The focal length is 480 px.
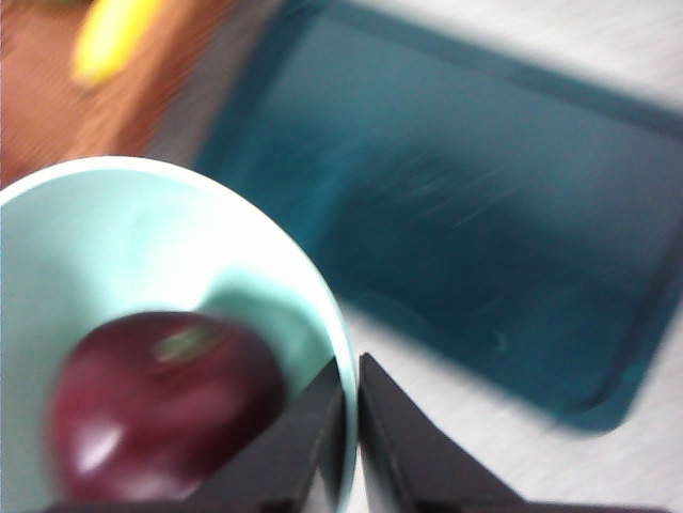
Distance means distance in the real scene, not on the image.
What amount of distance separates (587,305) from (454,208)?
0.079 metres

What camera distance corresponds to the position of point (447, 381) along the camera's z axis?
24.3 cm

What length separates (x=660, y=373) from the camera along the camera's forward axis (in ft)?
0.734

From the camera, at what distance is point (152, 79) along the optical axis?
0.252 m

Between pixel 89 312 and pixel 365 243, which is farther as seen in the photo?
pixel 365 243

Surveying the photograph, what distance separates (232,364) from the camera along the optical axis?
12.7 cm

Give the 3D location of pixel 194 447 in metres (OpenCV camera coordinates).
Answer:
(-0.037, 0.046, 0.115)

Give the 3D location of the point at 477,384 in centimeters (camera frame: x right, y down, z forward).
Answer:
(6.3, 6.4, 24.0)

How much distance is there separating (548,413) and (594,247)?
0.083 metres

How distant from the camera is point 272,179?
27.8cm

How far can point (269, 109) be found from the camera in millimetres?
285

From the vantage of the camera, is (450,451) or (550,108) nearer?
(450,451)

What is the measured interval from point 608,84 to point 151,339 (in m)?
0.245

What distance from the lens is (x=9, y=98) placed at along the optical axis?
1.050ft

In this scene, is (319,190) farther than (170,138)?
No

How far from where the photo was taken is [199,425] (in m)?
0.116

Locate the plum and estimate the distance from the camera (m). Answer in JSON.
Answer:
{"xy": [161, 401], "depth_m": 0.115}
